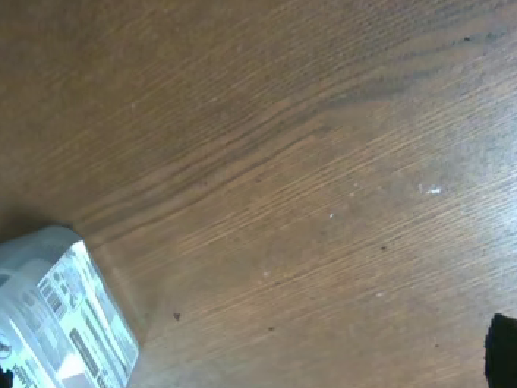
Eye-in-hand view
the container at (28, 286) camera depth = 245 mm.
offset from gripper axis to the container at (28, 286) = Left: 101 mm; down: 82 mm.
